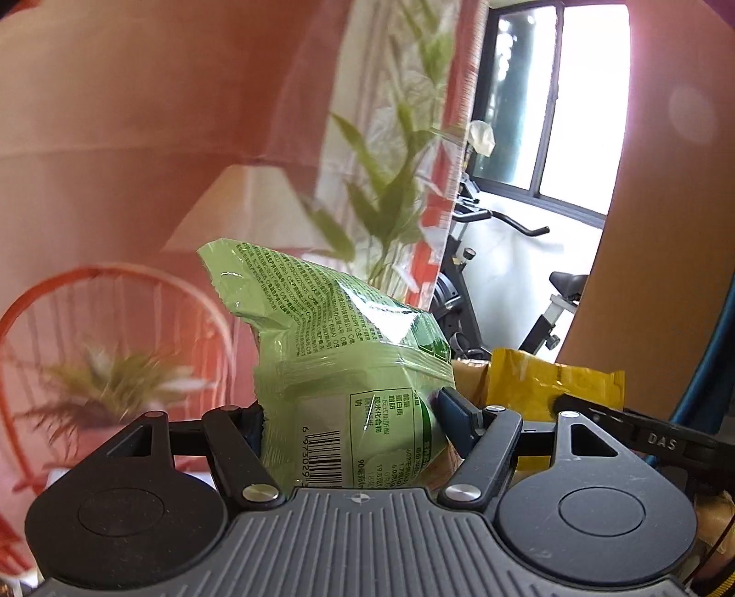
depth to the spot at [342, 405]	11 centimeters.
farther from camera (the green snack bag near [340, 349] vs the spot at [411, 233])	The spot at [411, 233].
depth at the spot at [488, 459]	7 centimeters.
